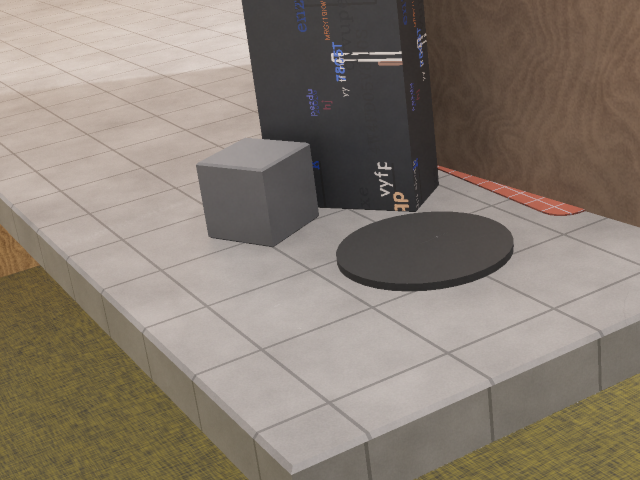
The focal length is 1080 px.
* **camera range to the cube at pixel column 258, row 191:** 56 centimetres
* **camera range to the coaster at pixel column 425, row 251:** 53 centimetres
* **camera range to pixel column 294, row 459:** 38 centimetres
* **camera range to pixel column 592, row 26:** 52 centimetres
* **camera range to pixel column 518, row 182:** 60 centimetres
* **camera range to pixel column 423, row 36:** 58 centimetres
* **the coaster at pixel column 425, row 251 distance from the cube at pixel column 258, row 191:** 9 centimetres
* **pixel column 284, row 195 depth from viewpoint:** 57 centimetres
